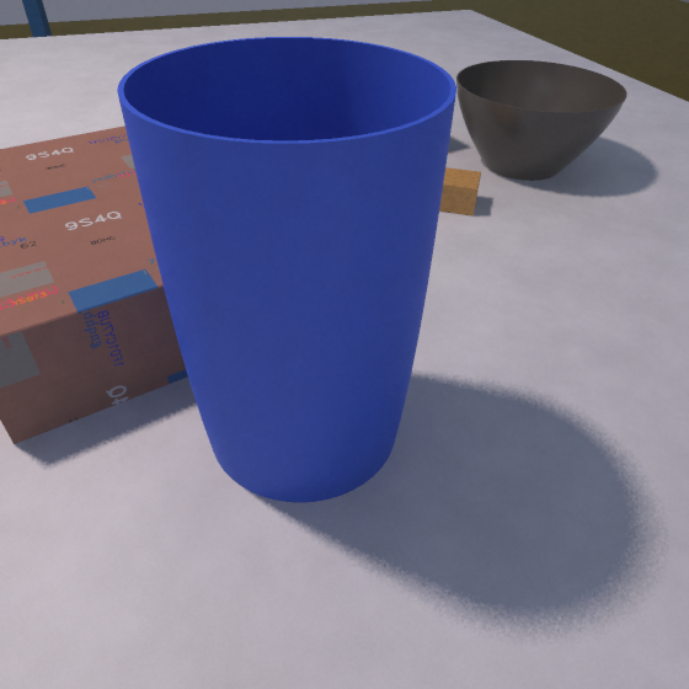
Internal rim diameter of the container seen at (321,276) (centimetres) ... 12.2
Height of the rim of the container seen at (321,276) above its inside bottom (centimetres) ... 19.6
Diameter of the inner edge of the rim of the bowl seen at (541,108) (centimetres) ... 16.5
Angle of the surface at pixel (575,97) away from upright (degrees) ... 23
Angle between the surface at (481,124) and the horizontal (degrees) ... 67
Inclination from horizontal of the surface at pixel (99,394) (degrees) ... 90
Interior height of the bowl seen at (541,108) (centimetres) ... 7.9
